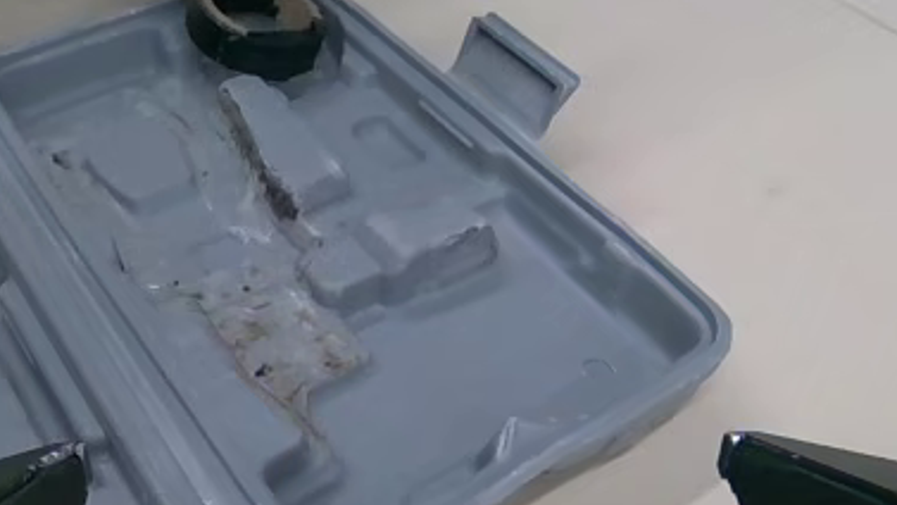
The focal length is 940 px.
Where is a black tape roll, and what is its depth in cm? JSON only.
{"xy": [258, 48], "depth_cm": 28.4}
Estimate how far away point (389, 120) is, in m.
0.291
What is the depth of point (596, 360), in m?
0.240
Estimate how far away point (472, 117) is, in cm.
27.3
